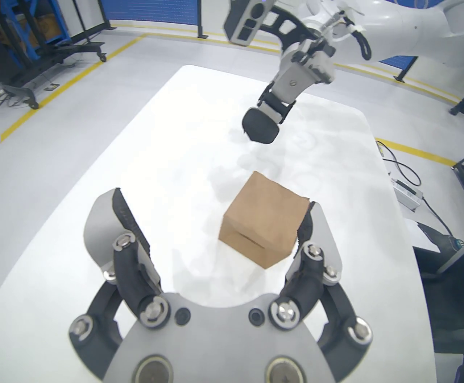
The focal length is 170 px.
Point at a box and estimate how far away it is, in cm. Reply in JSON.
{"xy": [261, 222], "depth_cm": 19.2}
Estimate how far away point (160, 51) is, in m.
2.10
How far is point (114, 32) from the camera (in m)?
2.46
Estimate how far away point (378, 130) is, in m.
1.53
